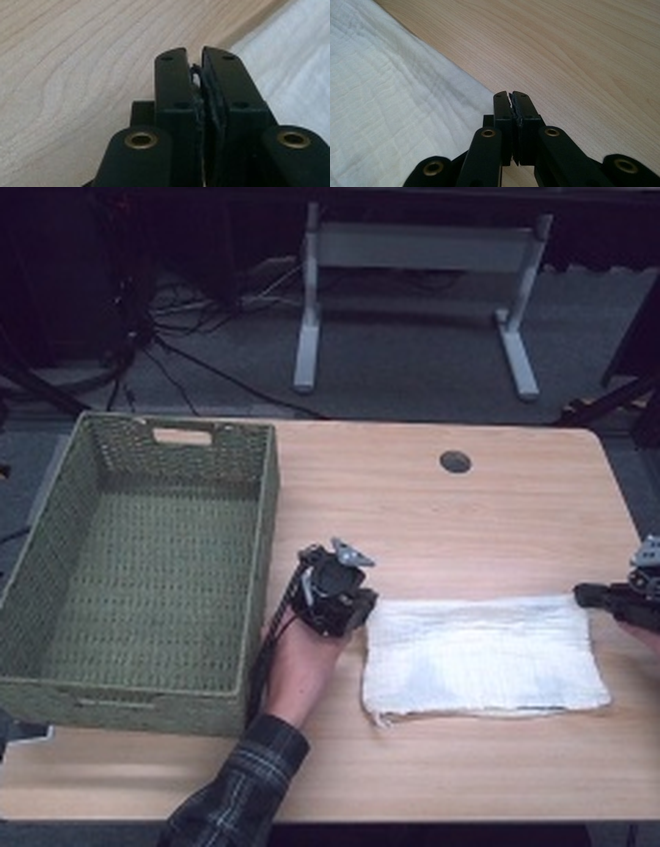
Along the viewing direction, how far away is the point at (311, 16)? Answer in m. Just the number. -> 0.176
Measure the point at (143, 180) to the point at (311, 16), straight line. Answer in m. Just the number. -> 0.141
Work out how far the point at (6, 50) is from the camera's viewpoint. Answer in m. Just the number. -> 0.150
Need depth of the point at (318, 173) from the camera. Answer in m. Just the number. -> 0.065
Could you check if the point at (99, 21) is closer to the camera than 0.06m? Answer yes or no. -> no
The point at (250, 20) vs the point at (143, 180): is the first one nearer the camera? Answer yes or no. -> no
